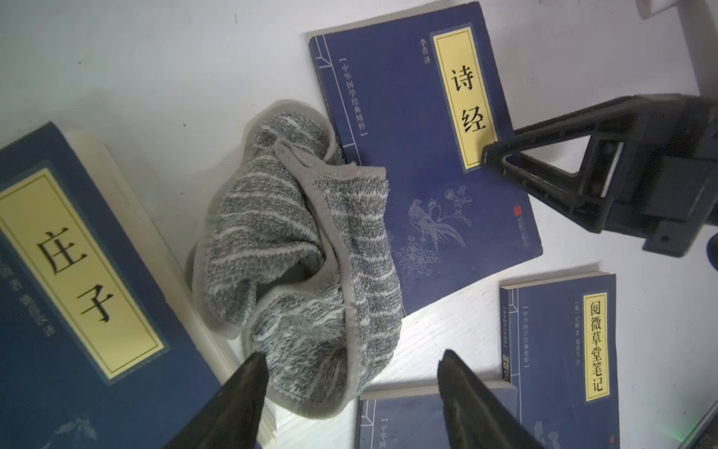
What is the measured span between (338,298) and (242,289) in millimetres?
49

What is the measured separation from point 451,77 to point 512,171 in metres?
0.082

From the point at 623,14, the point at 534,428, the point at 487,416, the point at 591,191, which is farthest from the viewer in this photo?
the point at 623,14

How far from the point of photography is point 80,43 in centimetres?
13.5

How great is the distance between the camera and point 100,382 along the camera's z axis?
0.120 m

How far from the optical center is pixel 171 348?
0.403 feet

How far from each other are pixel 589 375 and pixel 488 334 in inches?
4.59

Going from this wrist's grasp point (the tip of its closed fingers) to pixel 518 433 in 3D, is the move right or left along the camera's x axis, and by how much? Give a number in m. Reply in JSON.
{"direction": "right", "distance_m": 0.039}

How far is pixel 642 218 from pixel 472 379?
152 millimetres

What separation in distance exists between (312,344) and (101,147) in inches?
6.00

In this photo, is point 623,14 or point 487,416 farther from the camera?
point 623,14

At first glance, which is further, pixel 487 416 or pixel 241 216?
pixel 241 216

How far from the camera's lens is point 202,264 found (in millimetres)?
120

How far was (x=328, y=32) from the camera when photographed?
0.170m

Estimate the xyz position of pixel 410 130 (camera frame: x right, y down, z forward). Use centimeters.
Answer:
(4.0, -6.4, 18.6)

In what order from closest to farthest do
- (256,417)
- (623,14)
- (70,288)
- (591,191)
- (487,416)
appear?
(487,416) → (256,417) → (70,288) → (591,191) → (623,14)

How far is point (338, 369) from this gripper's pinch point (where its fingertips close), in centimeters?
5.6

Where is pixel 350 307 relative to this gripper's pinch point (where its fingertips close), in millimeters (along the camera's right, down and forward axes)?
(-3, -7, 41)

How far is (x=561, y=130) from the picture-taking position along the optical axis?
0.157 m

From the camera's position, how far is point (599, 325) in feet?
0.779

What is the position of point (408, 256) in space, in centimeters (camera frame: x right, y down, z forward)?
(3.8, 2.3, 18.4)

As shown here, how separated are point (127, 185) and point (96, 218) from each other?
3.1 centimetres

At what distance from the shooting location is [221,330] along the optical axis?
4.78 inches

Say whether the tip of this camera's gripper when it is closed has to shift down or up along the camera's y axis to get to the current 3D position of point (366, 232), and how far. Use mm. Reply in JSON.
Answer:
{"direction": "up", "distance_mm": 45}

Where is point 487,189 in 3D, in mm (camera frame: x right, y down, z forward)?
(106, -24, 203)

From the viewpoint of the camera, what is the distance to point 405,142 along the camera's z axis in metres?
0.185
